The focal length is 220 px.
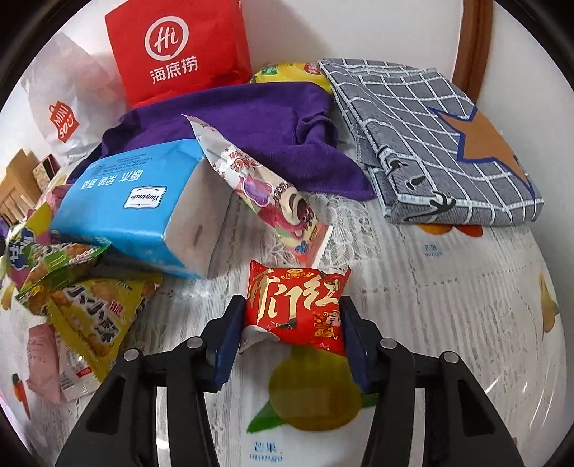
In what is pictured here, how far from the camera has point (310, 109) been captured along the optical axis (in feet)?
0.65

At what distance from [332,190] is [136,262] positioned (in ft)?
0.51

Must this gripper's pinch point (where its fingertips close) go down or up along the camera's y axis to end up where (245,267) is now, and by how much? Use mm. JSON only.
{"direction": "up", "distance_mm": 22}

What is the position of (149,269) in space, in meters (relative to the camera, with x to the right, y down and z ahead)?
(-0.096, 0.017, 0.127)

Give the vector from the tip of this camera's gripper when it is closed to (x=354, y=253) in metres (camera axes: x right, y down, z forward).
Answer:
(0.041, -0.031, 0.015)

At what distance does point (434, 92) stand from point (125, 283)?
0.44 metres

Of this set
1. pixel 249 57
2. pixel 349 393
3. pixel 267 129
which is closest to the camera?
pixel 349 393

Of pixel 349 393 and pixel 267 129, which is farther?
pixel 267 129

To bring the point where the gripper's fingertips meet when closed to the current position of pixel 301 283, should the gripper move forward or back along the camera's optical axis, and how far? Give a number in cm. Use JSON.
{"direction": "back", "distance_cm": 2.4}

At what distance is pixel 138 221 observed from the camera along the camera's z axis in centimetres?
9.4

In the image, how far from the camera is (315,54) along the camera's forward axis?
312mm

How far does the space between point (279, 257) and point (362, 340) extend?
0.08m

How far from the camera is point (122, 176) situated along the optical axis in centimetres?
11.1

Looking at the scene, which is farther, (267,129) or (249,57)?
(249,57)

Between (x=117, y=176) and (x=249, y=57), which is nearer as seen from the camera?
(x=117, y=176)

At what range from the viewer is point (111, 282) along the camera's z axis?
100mm

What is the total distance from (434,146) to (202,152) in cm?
21.8

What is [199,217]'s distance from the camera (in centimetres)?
12.2

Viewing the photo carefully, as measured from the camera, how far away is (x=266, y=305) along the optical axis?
0.326 ft

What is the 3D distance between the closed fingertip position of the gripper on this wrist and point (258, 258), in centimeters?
3.9

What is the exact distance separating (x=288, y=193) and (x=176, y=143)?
3.45 inches

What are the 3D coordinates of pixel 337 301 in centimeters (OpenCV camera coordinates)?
(2.1, 2.6, 9.8)

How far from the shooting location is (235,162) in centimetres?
11.6

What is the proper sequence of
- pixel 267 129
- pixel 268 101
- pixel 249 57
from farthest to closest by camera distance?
pixel 249 57, pixel 268 101, pixel 267 129

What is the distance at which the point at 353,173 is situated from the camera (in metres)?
0.17

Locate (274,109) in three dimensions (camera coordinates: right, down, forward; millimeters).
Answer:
(-22, -182, 260)

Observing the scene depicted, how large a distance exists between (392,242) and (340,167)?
0.07 meters
